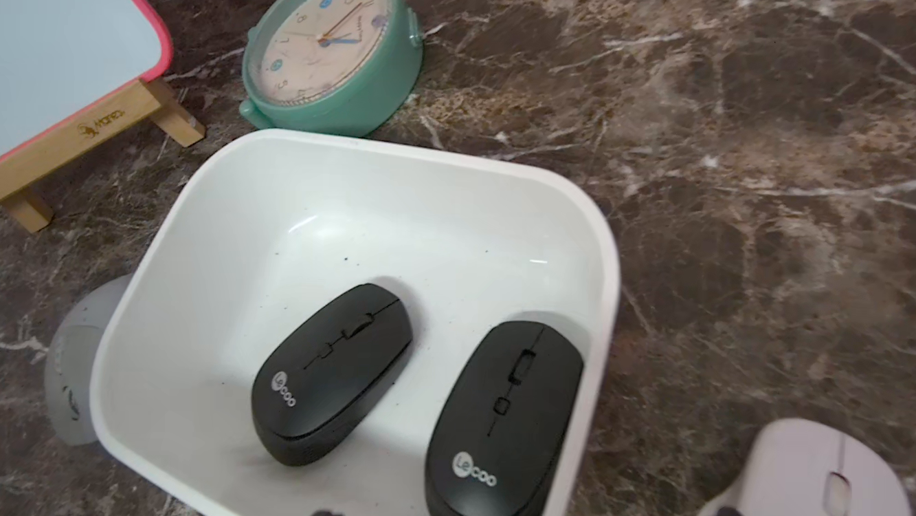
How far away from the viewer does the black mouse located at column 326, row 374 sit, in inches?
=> 9.2 inches from the camera.
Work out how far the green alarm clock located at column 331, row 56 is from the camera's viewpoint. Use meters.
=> About 0.315 meters from the camera.
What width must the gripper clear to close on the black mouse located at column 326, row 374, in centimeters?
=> 5.8 centimeters
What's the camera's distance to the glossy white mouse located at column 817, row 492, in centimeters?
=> 16.7 centimeters, roughly.
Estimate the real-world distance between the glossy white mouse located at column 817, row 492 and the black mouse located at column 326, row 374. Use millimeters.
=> Estimated: 216 millimeters.
